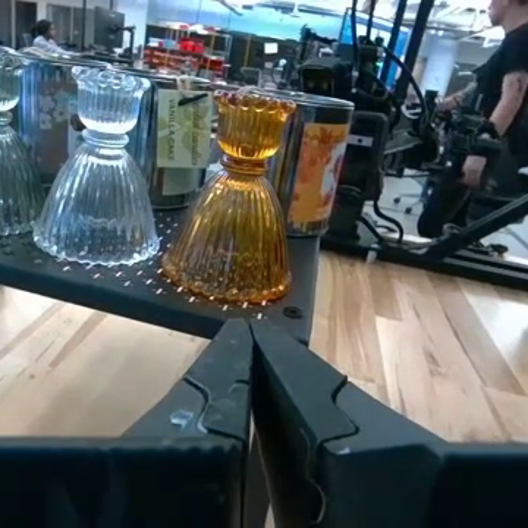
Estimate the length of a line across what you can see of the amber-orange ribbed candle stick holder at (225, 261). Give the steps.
Real size ~ 9.7 cm
Opposite edges: (226, 299), (230, 93)
Size in pixels = sqrt((230 - 226)**2 + (299 - 93)**2) = 206 px
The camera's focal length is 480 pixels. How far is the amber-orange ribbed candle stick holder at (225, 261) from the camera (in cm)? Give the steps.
Depth = focal length * real size / size in pixels = 480 * 9.7 / 206 = 22.6 cm
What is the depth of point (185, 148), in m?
0.321
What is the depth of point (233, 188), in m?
0.229
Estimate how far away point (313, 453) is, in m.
0.061
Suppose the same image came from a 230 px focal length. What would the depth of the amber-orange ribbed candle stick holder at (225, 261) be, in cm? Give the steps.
Depth = focal length * real size / size in pixels = 230 * 9.7 / 206 = 10.8 cm
